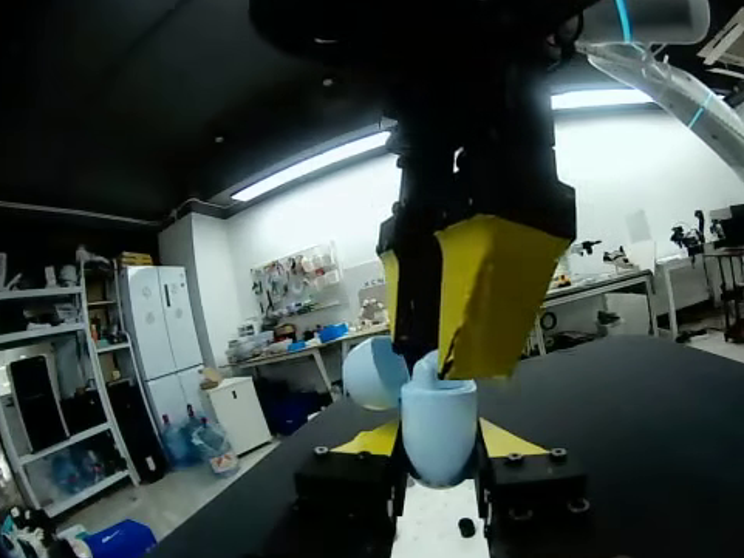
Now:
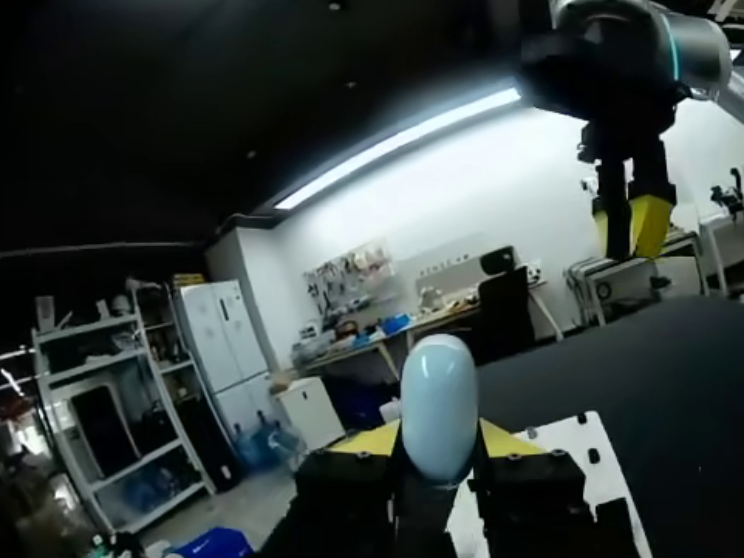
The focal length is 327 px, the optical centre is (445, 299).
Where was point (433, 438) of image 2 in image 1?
moved
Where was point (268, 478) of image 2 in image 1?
[190, 475]
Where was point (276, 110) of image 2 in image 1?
[248, 98]
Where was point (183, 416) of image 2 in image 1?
[113, 399]
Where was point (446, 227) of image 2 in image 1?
hidden
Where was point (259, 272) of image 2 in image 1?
[206, 262]
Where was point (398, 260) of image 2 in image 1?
[344, 268]
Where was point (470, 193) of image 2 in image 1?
hidden
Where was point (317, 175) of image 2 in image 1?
[277, 170]
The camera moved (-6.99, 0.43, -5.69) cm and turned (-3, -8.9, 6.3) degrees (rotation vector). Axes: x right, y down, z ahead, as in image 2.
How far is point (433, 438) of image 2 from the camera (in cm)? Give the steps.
Same point in image 1: it moved, so can't triangulate
Depth ≈ 8.5 cm
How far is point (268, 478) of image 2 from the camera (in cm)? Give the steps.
Same point in image 1: (190, 475)
Lens distortion: too large to triangulate
Depth ≈ 217.3 cm
